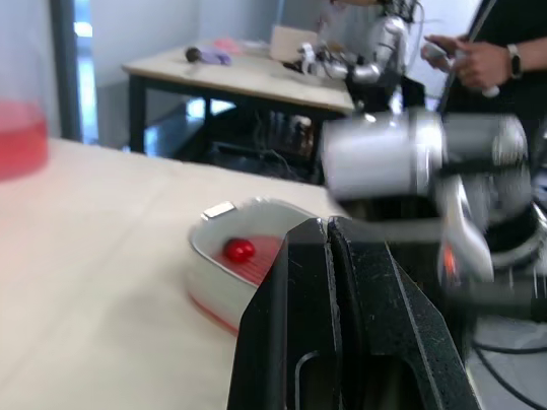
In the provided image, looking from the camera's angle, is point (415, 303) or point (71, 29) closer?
point (415, 303)

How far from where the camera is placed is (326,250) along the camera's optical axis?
0.247 feet

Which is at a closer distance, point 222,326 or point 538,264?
point 538,264

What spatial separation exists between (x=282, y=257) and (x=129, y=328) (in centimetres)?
33.4

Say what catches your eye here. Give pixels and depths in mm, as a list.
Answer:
- cherry [236, 251]: 424 mm
- person [532, 39]: 885 mm

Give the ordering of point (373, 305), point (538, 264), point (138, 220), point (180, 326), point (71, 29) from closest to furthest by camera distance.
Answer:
point (373, 305) → point (538, 264) → point (180, 326) → point (138, 220) → point (71, 29)

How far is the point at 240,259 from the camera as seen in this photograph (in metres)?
0.425

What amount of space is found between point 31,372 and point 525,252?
39.1 cm

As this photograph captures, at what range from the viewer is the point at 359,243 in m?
0.076

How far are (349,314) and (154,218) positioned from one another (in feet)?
1.621

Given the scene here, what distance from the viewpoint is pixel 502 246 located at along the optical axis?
0.303 m

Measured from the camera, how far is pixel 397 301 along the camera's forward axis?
0.211 ft

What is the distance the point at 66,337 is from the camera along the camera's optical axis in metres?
0.348

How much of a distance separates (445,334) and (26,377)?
1.138 feet

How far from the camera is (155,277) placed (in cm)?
42.6

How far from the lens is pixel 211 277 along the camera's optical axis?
35.7cm

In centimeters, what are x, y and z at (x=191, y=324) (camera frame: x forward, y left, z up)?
(37.7, 7.6, -11.1)

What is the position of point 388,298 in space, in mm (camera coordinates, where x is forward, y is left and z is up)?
(64, -19, -15)
